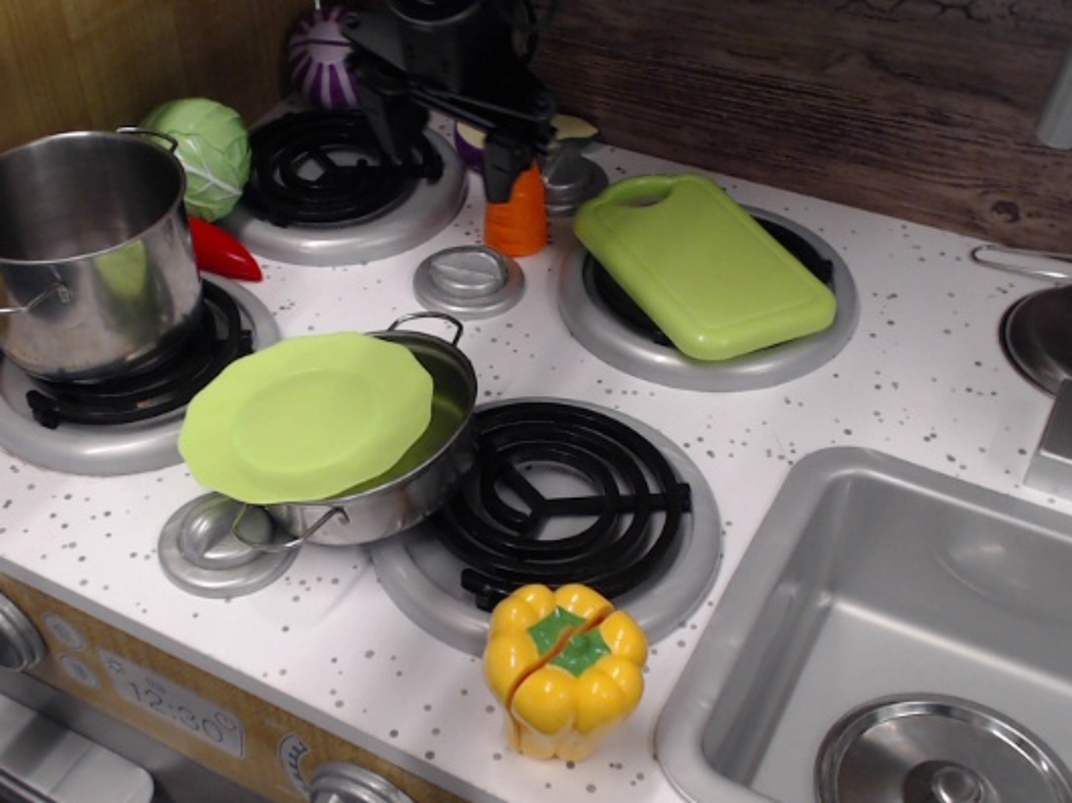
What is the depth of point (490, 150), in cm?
51.3
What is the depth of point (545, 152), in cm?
51.1
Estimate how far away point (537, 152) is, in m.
0.513
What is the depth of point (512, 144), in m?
0.507
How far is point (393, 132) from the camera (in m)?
0.556
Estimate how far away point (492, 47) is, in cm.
50.2
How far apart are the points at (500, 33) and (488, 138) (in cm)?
4.2
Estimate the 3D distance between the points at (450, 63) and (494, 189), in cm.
7.0
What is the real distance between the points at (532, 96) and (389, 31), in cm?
6.9
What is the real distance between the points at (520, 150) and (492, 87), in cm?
2.9
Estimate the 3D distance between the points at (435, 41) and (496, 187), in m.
0.078
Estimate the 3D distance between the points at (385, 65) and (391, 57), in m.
0.018
